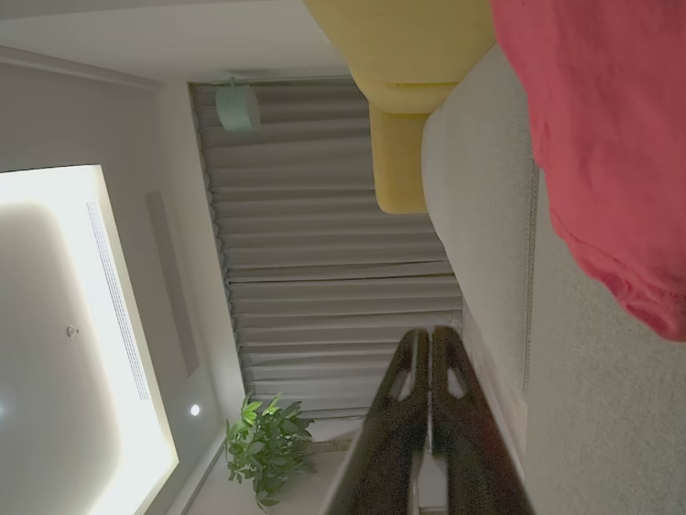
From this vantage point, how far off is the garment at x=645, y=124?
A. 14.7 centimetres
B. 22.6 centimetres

A

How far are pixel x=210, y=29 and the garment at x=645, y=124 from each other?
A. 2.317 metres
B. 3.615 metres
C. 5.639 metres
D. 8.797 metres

A

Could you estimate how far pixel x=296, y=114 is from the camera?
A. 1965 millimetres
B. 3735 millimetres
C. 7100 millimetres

B

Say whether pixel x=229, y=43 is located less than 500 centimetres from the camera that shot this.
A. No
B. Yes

B

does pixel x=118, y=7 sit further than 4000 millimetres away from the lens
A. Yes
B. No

B

